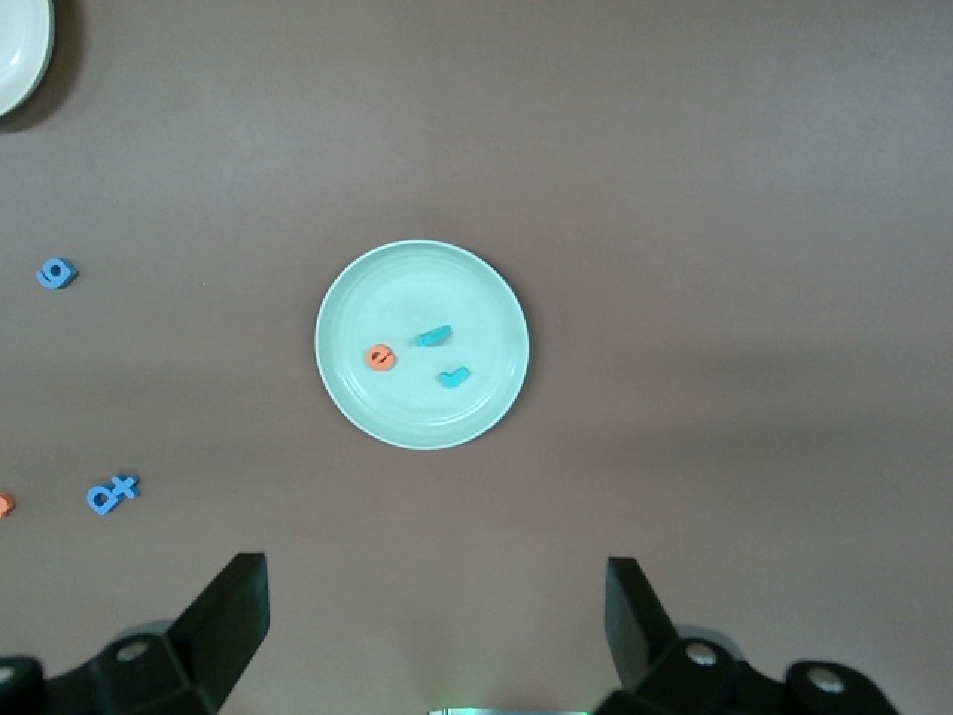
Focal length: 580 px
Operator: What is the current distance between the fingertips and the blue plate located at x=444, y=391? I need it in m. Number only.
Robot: 0.397
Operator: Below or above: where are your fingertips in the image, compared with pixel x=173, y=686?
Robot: above
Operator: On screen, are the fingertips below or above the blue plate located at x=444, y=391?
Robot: below
